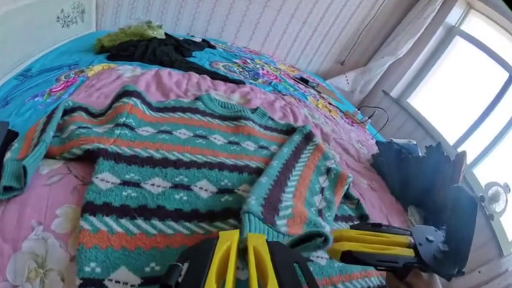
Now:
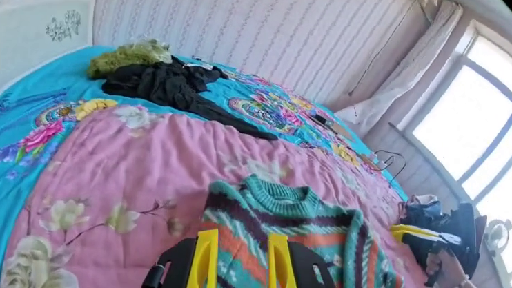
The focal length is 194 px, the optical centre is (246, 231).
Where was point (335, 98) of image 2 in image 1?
[327, 67]
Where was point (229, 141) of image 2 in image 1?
[200, 83]
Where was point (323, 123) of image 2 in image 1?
[306, 83]
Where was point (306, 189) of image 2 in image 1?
[257, 108]
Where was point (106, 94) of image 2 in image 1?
[110, 61]
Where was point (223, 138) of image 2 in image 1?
[196, 81]
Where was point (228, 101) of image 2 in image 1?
[209, 63]
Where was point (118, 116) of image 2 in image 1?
[117, 70]
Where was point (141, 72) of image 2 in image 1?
[137, 44]
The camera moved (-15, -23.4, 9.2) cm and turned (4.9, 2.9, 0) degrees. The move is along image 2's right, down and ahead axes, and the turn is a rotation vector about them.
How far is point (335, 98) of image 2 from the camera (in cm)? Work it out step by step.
Same point in image 1: (327, 67)
Lens distortion: too large to triangulate
Depth ~ 168.6 cm
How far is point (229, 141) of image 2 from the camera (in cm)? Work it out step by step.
Same point in image 1: (200, 83)
Lens distortion: too large to triangulate
Depth ~ 51.0 cm
